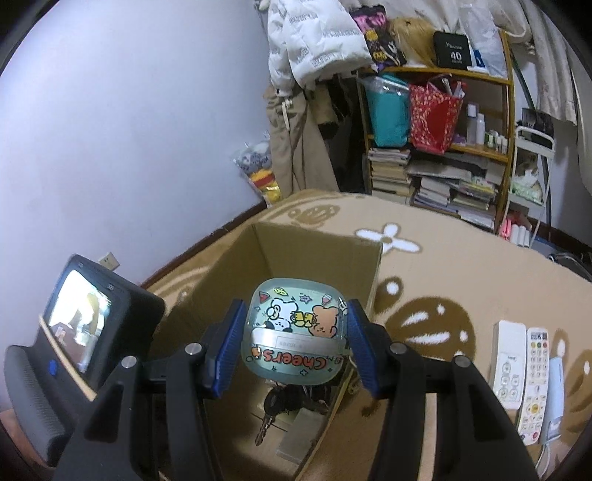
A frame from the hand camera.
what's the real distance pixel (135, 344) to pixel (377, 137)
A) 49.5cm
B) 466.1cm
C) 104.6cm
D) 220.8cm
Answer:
C
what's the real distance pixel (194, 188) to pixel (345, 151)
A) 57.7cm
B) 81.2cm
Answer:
B
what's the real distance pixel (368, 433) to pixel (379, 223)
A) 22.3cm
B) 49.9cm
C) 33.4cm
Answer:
C
